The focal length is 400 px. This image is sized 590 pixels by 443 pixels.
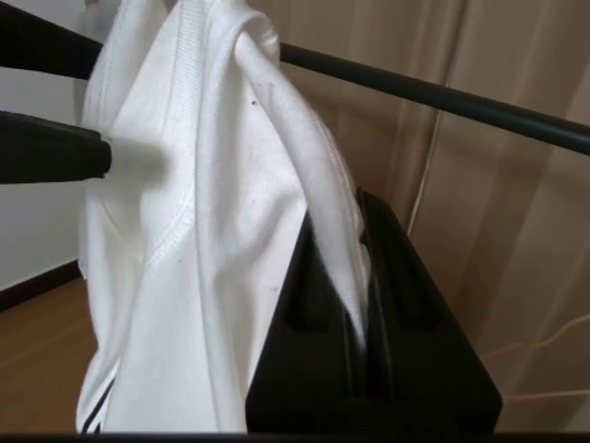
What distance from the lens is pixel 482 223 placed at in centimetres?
65.4

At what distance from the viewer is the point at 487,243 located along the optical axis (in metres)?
0.665

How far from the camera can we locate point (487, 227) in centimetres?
65.2

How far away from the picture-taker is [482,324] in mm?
745

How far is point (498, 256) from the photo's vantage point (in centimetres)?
66.1

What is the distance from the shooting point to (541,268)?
61.7cm

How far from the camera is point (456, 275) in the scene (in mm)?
736

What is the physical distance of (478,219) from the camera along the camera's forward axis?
656mm

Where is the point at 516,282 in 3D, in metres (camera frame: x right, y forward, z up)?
(0.380, 0.656, -0.104)

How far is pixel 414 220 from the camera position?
0.750 metres

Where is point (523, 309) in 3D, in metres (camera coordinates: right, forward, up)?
(0.402, 0.673, -0.155)

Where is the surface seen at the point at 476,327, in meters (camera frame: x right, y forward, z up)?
(0.357, 0.758, -0.209)
